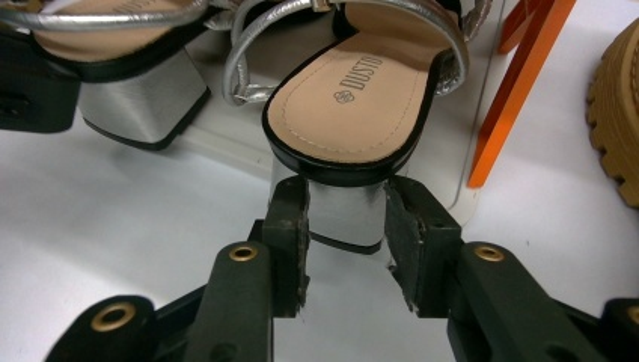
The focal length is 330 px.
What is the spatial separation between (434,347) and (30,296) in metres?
0.182

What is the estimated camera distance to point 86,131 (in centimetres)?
19.7

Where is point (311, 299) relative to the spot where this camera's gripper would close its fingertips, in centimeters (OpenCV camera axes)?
(-1.2, 4.7, 3.5)

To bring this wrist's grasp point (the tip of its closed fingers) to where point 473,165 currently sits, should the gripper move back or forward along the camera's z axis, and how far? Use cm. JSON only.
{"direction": "forward", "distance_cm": 5.0}

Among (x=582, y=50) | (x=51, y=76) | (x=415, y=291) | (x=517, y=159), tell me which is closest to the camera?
(x=415, y=291)

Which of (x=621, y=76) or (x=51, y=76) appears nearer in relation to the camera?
(x=51, y=76)

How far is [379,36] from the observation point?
13.0cm

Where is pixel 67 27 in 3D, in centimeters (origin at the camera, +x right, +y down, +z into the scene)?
(-10.4, -6.3, 13.5)

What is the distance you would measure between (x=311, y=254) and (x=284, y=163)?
3.17 inches

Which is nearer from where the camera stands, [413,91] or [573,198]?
[413,91]

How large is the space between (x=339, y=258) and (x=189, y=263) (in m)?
0.072

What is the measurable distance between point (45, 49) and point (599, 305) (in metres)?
0.257

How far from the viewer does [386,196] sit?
0.307 feet

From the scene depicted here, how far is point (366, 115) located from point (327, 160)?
0.020m

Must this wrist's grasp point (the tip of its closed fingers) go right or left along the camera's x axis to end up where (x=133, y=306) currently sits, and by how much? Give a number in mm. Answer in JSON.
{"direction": "left", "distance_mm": 41}

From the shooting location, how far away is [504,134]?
5.84 inches

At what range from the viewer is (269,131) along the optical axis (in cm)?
8.7

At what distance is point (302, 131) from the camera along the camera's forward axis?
0.086 meters

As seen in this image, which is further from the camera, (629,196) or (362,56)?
(629,196)

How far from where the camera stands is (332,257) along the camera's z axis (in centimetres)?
15.7

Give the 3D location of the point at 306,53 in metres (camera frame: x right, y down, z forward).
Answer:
(-0.008, -0.084, 0.217)

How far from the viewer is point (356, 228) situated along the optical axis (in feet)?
0.343

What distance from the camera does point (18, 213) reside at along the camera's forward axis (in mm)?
171

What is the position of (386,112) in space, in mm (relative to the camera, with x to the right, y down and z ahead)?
(19, -19, 92)

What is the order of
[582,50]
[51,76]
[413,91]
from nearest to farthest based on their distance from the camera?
[413,91] → [51,76] → [582,50]

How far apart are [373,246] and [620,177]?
14.4 centimetres

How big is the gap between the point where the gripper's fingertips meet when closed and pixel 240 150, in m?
0.085
